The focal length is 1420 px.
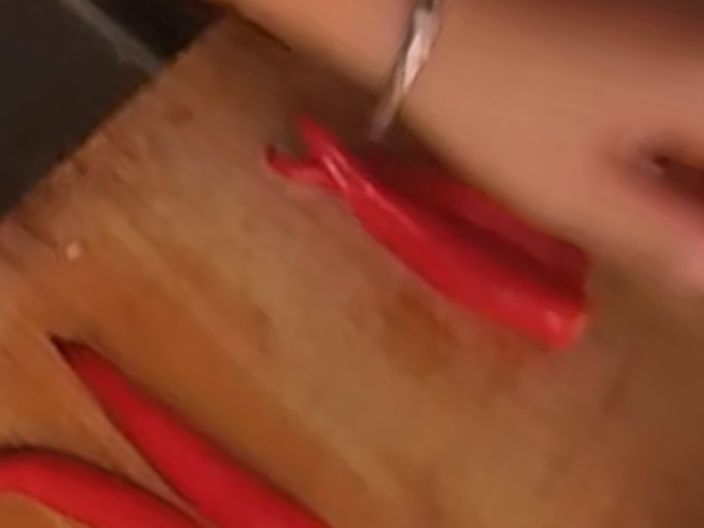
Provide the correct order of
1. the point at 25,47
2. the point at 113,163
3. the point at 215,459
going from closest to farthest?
the point at 215,459, the point at 113,163, the point at 25,47

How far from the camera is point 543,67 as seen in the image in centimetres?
34.6

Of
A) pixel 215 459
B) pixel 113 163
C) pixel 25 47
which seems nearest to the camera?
pixel 215 459

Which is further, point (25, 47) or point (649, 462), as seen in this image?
point (25, 47)

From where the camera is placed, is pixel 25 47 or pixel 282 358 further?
pixel 25 47

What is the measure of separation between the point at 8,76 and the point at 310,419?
0.37 metres

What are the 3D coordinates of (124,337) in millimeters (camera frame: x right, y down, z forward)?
(-79, 26, 491)

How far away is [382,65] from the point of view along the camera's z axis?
345mm

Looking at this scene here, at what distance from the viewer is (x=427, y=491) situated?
1.606ft

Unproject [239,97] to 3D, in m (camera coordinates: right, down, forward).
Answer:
(-0.042, -0.063, 0.532)

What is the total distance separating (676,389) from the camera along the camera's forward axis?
20.30 inches

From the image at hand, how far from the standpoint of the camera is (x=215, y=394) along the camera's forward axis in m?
0.49

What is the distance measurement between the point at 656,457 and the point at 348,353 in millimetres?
112

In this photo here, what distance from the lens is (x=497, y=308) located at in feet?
1.66

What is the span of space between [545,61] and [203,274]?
0.19 m

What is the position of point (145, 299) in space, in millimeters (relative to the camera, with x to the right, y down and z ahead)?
(-72, 13, 495)

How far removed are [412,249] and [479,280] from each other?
26mm

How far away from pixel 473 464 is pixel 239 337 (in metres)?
0.09

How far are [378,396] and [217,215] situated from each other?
0.09 meters

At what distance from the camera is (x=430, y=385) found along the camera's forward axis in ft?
1.65

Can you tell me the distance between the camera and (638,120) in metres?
0.35

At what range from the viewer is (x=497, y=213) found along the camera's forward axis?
1.692 feet

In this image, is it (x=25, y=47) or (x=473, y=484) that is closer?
(x=473, y=484)
